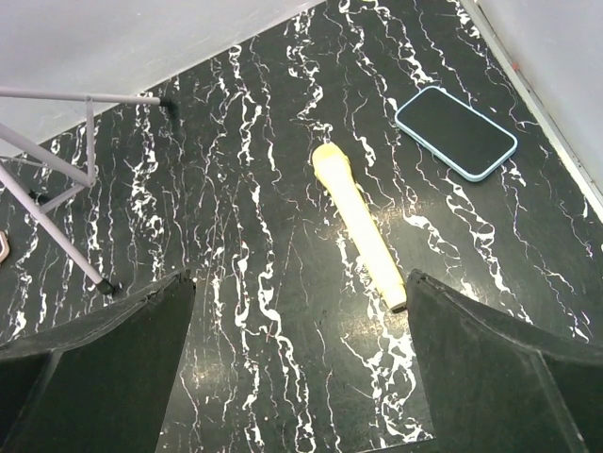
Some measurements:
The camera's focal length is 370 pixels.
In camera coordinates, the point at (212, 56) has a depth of 72.3 cm.
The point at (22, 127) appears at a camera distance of 78.8 cm.
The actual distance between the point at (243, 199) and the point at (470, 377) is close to 50.1 cm.
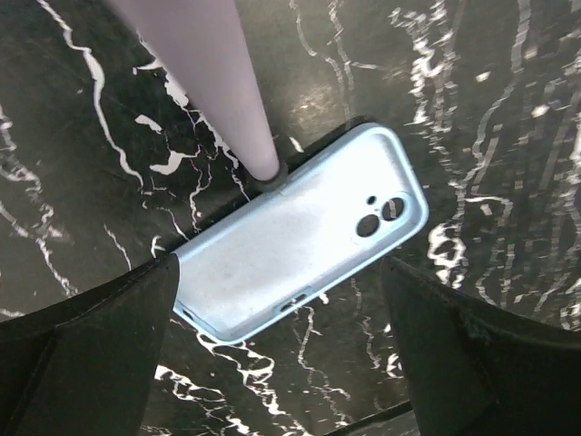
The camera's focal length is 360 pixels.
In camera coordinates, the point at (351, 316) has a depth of 25.6 cm.
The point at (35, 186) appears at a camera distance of 15.8 cm.
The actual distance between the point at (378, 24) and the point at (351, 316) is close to 18.5 cm.
